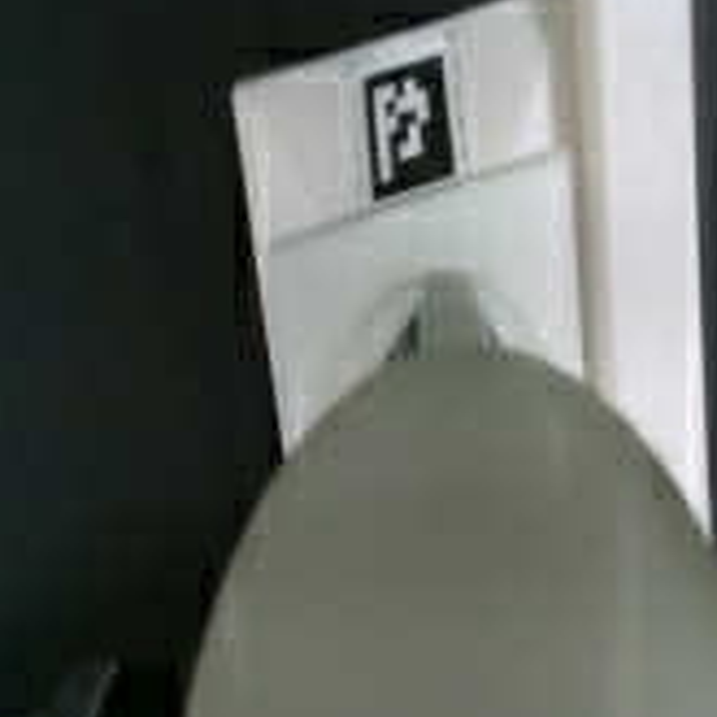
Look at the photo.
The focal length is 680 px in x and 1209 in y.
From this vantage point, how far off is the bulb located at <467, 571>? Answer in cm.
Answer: 6.6 cm
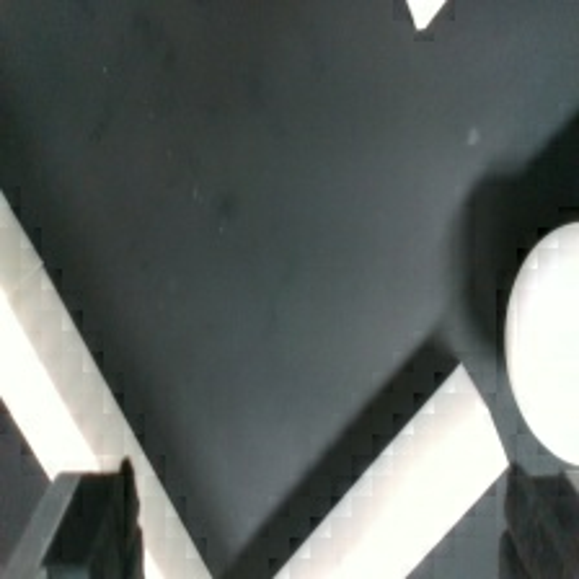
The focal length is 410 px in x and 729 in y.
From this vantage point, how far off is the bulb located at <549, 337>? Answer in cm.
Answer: 17.0 cm
